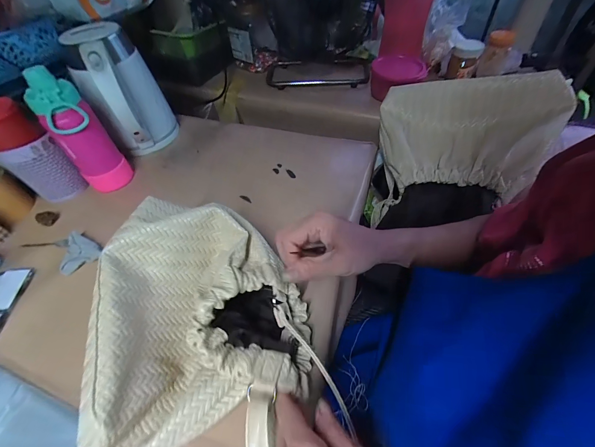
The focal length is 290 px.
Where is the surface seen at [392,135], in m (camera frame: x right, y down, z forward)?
(0.187, -0.173, 0.569)

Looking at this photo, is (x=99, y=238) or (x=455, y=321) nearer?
(x=455, y=321)

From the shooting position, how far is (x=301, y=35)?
0.753m

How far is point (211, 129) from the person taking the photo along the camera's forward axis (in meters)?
0.647

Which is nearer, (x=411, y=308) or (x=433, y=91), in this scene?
(x=411, y=308)

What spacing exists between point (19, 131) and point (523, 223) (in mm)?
688

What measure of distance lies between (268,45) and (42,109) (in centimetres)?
68.9

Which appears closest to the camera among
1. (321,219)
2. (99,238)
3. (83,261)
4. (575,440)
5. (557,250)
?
(575,440)

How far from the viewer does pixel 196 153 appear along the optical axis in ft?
2.017

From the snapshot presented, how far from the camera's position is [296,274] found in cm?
27.8

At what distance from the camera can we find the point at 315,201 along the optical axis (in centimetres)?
54.0

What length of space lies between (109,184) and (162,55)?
0.472 metres

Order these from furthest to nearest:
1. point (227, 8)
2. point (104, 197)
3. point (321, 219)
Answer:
point (227, 8)
point (104, 197)
point (321, 219)

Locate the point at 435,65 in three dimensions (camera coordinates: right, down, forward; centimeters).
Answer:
(38.6, -44.3, 80.9)

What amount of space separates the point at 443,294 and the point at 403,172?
1.045ft

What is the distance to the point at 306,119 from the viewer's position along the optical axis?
0.789 meters

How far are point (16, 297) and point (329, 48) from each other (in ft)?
2.944

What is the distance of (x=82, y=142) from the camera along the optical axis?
1.604 ft

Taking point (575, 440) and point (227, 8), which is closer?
point (575, 440)

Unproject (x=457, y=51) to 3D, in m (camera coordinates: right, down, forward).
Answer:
(0.409, -0.440, 0.735)

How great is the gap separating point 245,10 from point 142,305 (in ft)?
2.646

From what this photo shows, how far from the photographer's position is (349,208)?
54.4cm

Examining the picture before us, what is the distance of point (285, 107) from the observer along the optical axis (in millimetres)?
782
